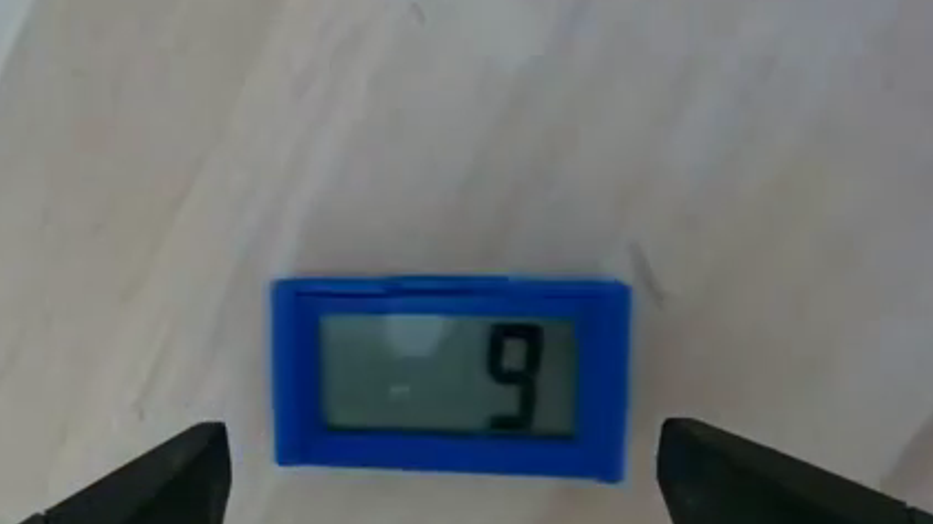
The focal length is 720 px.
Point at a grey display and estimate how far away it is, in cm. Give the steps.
Location: (452, 376)
Endpoints: (272, 371), (628, 382)
Size in the image = √((628 − 272)² + (382 − 371)²) = 356 px
Physical size ≈ 6.8 cm
Depth = focal length × physical size ÷ size in the image = 720 × 6.8 ÷ 356 = 13.8 cm
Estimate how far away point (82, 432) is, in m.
0.162
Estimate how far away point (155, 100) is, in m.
0.145
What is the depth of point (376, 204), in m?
0.141
